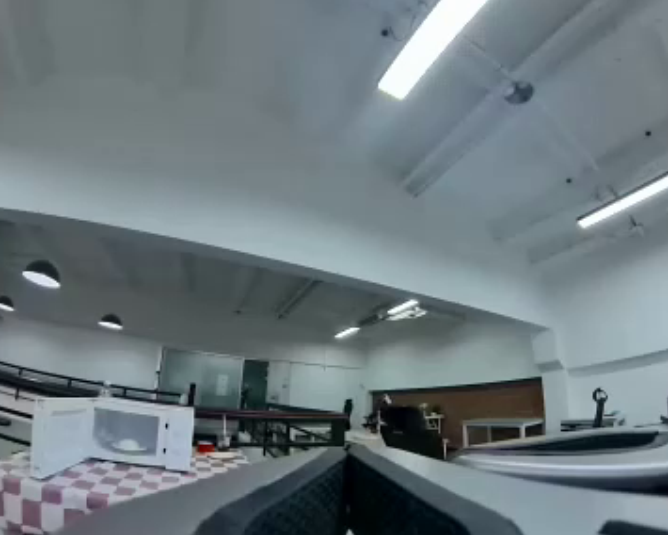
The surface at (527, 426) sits 330.9 centimetres from the camera.
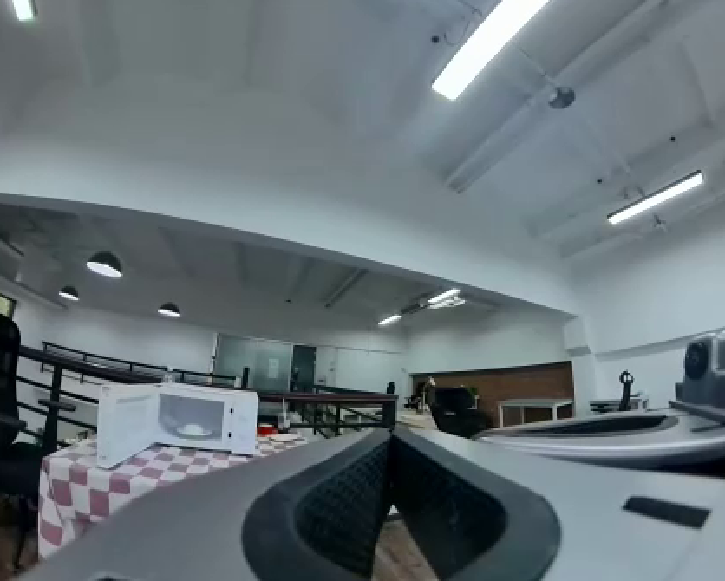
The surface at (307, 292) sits 600.1 centimetres from the camera.
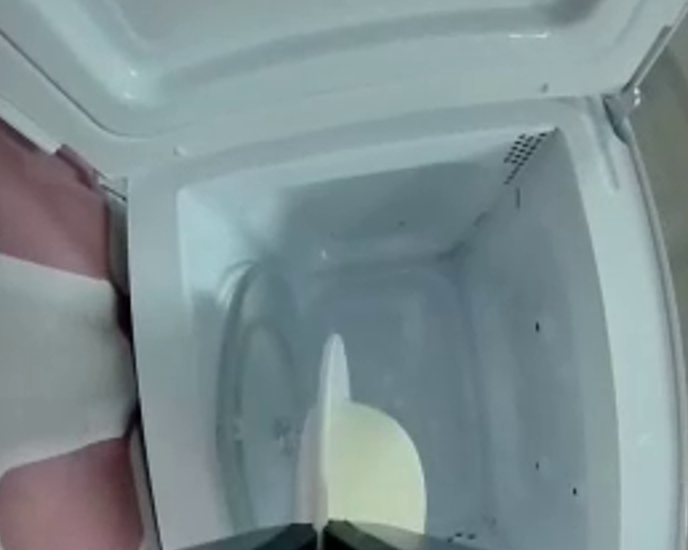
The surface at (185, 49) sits 12.3 centimetres from the camera.
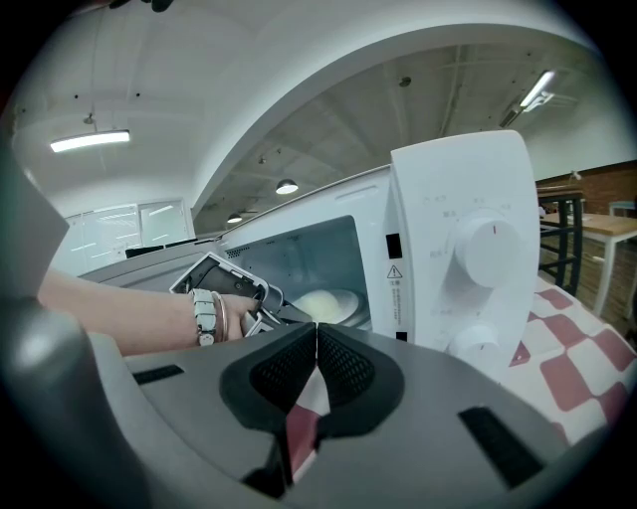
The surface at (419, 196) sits 8.1 centimetres from the camera.
